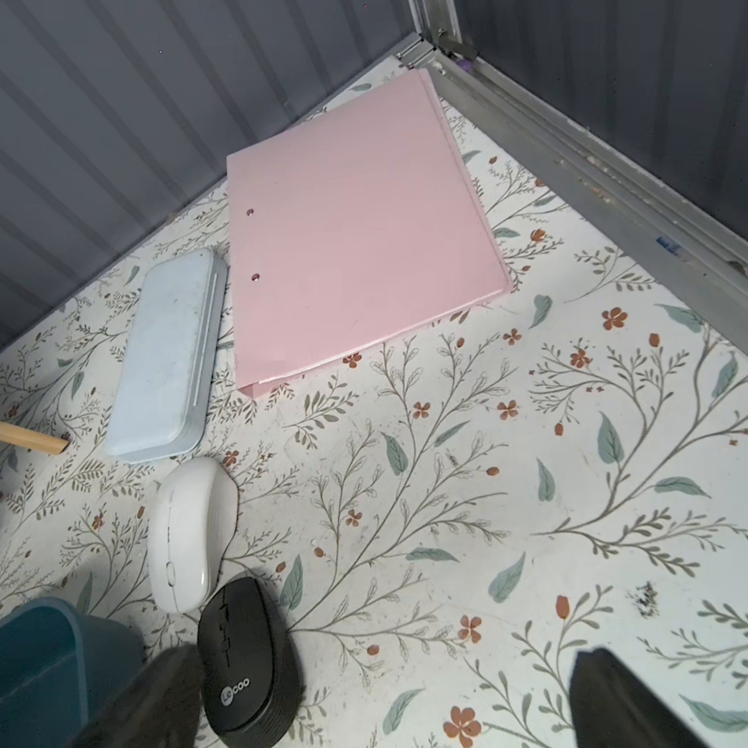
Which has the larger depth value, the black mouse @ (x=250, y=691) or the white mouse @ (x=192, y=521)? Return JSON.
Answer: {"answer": "white mouse"}
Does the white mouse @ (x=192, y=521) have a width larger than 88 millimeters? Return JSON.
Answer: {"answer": false}
